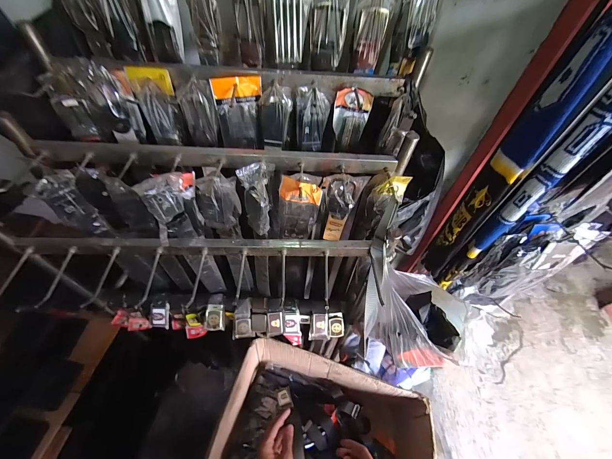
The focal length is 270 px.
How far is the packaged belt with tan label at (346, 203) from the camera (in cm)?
49.7
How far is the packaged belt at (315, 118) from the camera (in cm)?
49.6
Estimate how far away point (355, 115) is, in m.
0.492
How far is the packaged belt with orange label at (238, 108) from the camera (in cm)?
49.6
